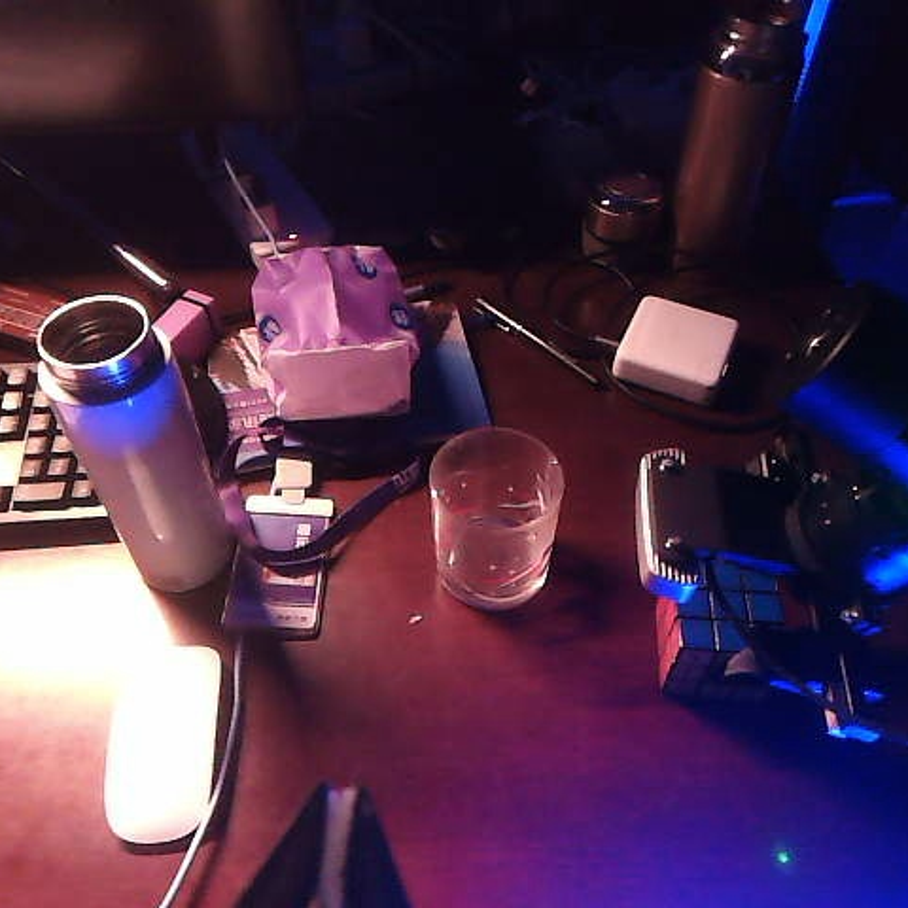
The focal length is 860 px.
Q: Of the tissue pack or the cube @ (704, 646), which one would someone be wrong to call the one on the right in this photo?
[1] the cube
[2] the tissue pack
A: 2
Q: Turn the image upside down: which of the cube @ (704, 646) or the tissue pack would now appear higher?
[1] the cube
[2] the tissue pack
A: 1
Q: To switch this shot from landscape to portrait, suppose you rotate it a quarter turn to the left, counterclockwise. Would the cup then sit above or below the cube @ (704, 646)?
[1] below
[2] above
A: 1
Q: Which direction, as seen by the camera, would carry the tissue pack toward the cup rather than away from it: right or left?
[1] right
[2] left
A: 1
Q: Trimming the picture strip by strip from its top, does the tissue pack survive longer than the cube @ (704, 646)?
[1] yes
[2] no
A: 2
